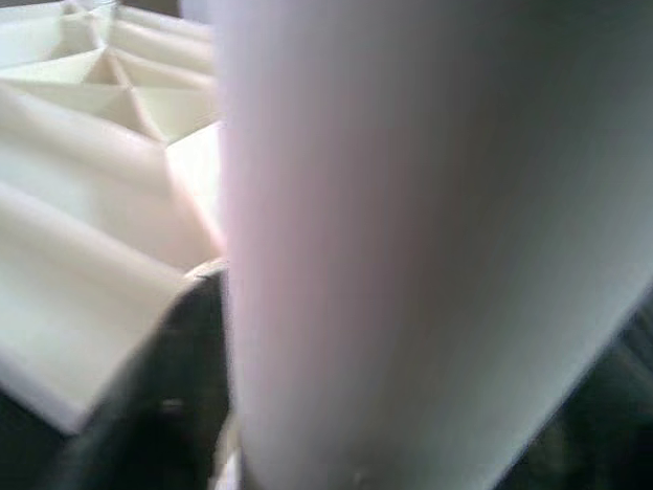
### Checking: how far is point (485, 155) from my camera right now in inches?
About 1.7 inches.

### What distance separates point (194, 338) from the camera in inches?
About 2.6 inches.

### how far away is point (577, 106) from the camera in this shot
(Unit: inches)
About 1.6 inches.

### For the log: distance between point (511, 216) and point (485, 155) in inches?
About 0.3 inches.

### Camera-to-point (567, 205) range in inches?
About 1.8 inches.

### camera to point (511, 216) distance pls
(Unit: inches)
About 1.8 inches.

